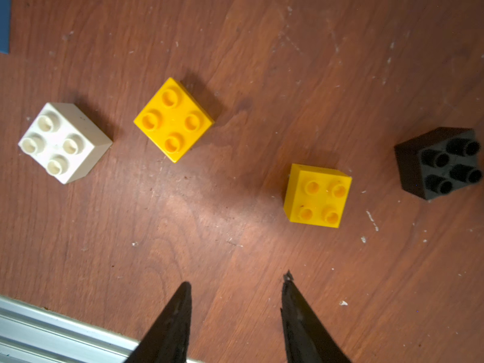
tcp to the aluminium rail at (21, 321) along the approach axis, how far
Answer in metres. 0.038 m
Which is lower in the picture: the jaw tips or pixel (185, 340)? pixel (185, 340)
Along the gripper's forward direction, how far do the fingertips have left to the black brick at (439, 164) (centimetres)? 4.7 cm
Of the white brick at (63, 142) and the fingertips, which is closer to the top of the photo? the white brick at (63, 142)
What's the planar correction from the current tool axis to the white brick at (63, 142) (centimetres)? left: 9.7 cm and up: 5.6 cm
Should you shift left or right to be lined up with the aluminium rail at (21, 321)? left
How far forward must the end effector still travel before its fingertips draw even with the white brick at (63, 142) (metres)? 0.043 m
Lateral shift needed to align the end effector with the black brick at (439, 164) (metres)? right: 0.113 m
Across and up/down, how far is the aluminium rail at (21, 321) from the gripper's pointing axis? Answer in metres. left: 0.184 m and down: 0.085 m
